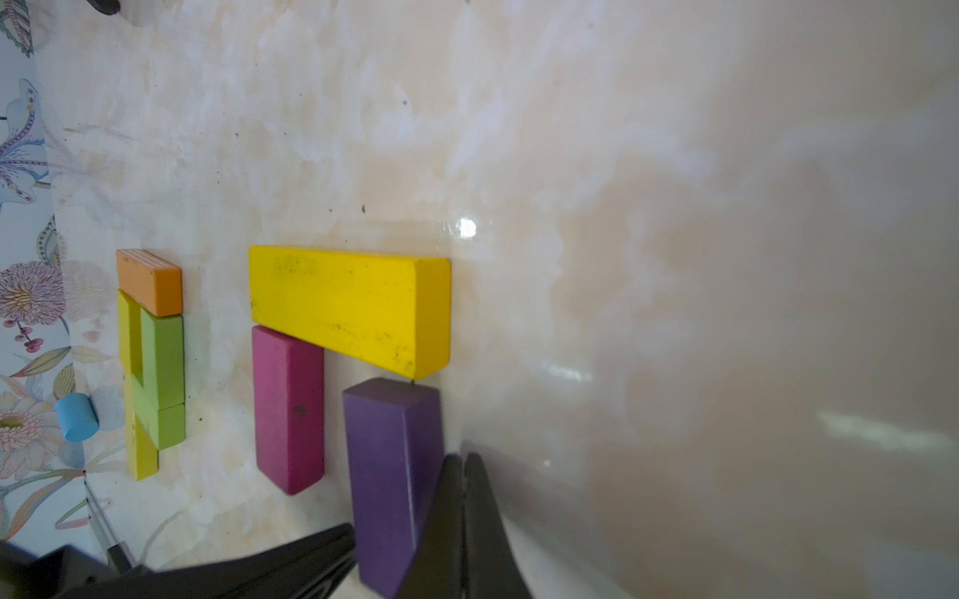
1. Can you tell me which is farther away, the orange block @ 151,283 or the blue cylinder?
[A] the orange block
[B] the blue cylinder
B
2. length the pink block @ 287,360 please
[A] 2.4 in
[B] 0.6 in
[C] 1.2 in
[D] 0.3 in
A
